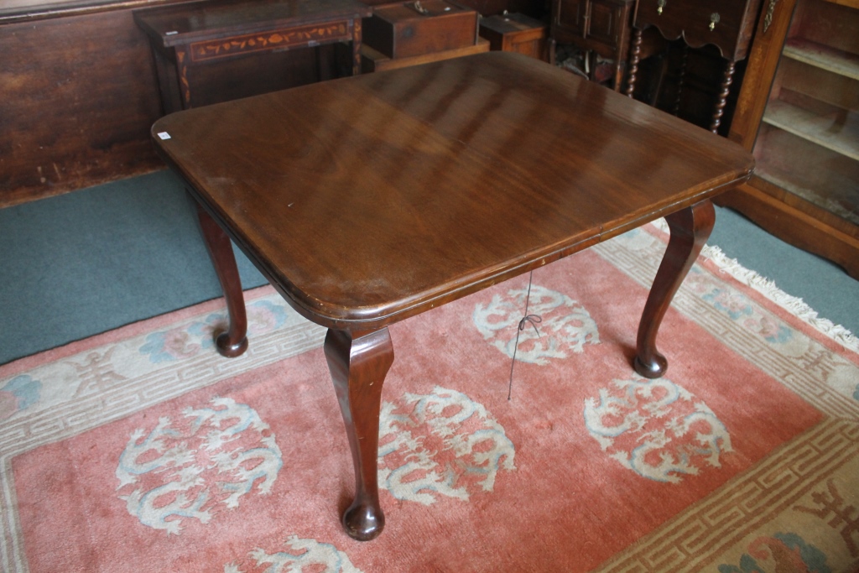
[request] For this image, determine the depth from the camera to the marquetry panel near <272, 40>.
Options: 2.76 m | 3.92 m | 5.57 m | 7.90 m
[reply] 3.92 m
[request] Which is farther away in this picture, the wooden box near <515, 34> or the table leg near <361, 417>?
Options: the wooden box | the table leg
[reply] the wooden box
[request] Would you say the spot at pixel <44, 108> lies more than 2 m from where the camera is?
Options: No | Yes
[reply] Yes
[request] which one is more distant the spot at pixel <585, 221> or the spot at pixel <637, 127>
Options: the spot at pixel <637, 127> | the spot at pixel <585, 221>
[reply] the spot at pixel <637, 127>
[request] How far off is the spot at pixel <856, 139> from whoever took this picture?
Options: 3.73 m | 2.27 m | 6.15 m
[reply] 3.73 m
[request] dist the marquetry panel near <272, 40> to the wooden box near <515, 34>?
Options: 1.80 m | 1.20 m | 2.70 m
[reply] 1.20 m
